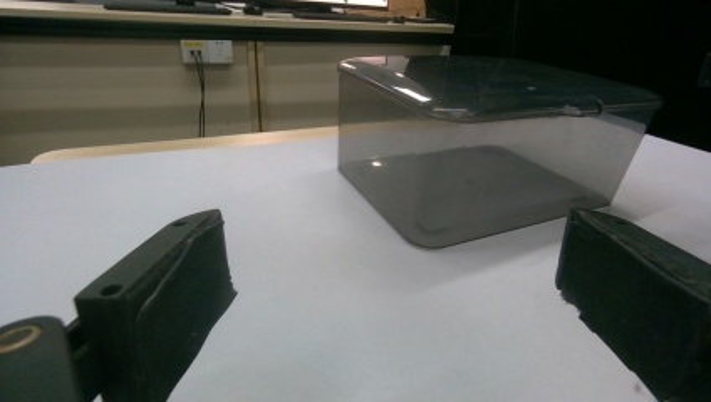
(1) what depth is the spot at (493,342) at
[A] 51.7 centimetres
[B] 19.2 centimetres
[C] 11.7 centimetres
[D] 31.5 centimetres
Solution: B
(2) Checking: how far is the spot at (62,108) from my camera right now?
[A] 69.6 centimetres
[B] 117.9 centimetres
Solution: B
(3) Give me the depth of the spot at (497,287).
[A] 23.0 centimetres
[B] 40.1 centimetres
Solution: A
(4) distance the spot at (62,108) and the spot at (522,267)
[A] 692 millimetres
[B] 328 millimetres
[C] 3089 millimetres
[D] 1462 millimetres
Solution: D
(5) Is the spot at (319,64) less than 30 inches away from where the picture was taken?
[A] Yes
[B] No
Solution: B
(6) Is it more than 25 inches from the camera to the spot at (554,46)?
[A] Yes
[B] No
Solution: A
